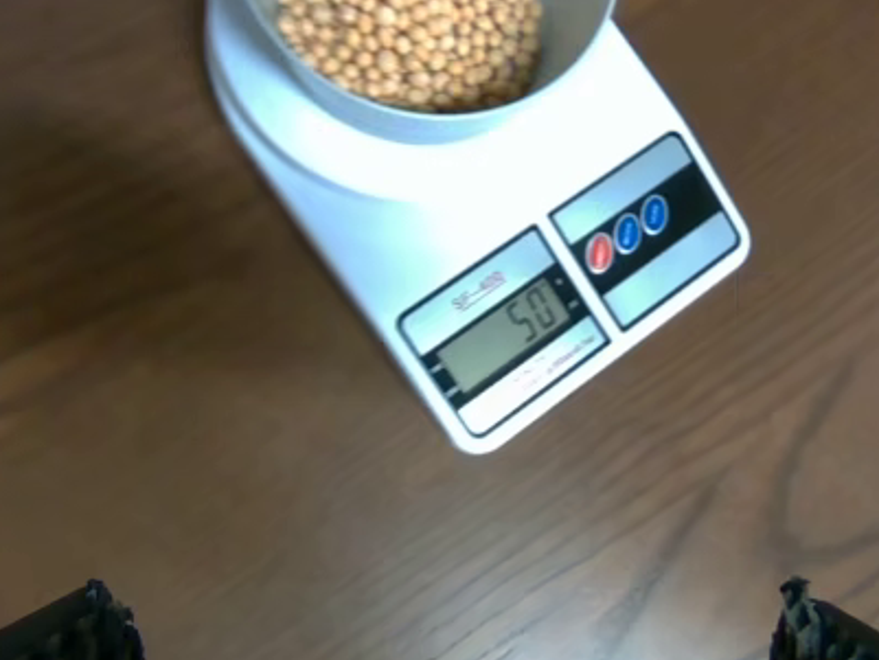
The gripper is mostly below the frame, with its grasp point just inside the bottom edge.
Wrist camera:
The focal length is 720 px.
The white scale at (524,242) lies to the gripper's right.
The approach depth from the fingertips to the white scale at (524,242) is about 8 in.
